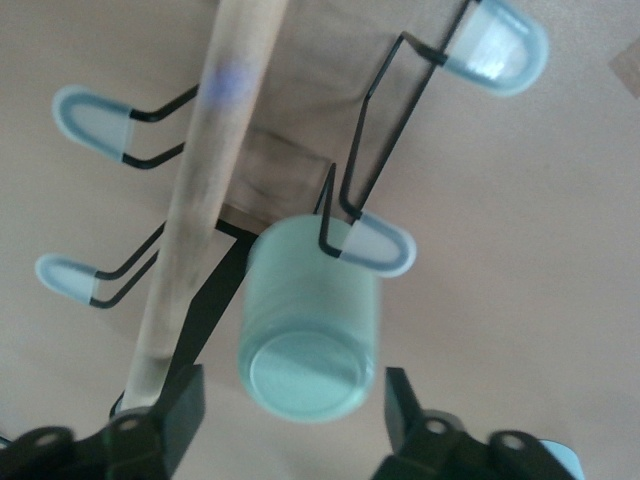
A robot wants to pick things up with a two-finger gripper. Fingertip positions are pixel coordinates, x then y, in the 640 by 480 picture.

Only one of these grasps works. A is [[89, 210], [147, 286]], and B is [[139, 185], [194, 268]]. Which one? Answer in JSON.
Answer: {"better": "A", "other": "misses"}

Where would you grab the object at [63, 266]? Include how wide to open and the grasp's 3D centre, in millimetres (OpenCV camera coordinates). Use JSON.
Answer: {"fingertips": [[75, 183], [152, 310]], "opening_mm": 72, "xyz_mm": [-99, 5, 185]}

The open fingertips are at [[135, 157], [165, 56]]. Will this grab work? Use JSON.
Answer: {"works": true}

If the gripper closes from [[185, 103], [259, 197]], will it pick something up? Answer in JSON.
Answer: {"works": false, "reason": "finger_hits_object"}

